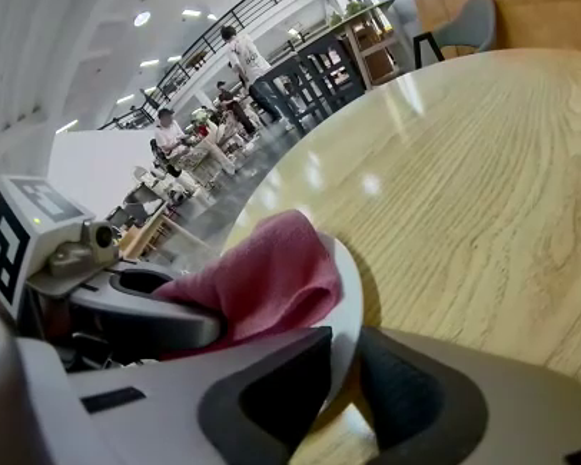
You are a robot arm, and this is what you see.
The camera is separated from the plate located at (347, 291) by 126 millimetres.
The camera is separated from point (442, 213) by 113 millimetres.
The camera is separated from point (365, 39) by 2059 millimetres.
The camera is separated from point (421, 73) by 280 millimetres.
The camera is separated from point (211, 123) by 3256 millimetres.
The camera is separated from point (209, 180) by 3340 millimetres.
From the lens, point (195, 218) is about 3368 millimetres away.
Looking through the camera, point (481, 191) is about 100 millimetres away.
